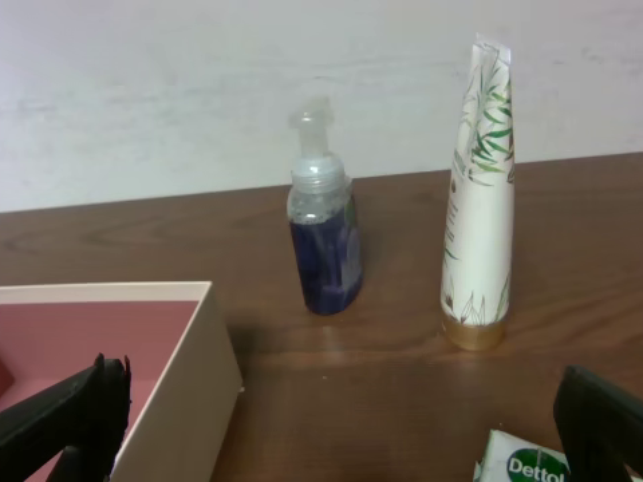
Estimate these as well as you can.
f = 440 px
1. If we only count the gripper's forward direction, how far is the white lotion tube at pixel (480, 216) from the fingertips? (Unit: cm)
18
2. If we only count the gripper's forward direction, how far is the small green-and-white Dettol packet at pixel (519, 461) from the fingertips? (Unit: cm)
8
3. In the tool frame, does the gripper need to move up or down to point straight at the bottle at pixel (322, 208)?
down
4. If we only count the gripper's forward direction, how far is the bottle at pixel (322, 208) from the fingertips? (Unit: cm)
23
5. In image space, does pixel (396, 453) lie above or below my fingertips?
Below
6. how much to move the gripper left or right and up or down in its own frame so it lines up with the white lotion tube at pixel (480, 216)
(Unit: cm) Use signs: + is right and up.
[8, -3]
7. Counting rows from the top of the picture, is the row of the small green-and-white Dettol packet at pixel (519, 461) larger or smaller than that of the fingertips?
Larger
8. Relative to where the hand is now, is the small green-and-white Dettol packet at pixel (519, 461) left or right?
right
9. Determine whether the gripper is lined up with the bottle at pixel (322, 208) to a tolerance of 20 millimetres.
No
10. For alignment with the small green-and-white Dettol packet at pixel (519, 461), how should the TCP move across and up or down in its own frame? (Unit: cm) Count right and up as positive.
[9, -12]
